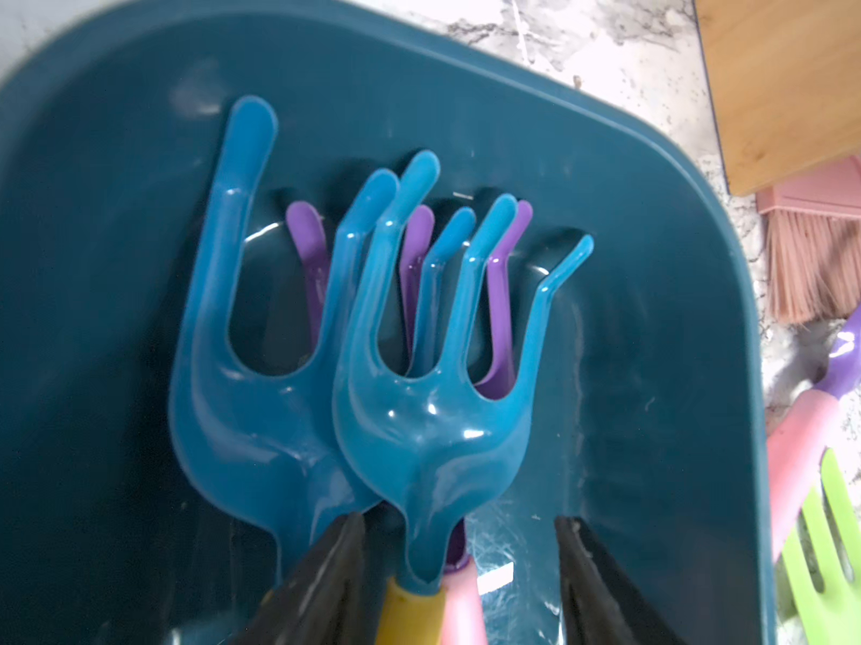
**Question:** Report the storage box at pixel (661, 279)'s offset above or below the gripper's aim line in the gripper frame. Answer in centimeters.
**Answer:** up 4.8

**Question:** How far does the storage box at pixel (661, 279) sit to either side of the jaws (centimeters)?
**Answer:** right 6.7

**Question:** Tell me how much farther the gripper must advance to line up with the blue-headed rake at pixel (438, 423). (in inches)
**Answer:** 0.7

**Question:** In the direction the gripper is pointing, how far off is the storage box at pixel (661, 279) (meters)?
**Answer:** 0.051

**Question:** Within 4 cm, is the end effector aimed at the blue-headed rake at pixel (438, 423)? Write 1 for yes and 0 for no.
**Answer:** 1

